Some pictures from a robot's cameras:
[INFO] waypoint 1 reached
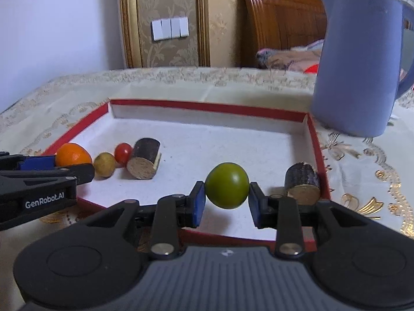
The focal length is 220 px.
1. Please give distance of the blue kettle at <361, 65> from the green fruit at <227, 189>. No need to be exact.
I'd say 27 centimetres.
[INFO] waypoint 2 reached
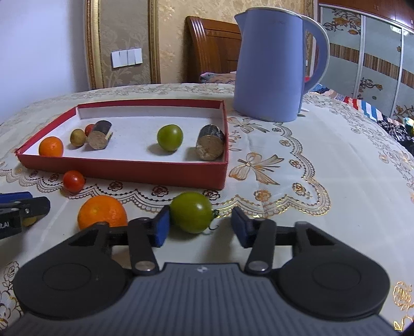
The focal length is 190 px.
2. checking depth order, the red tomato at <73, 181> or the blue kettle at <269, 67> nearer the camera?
The nearer one is the red tomato.
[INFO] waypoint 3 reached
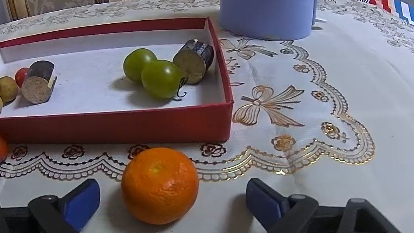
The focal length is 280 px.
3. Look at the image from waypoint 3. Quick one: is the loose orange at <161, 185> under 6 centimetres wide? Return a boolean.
True
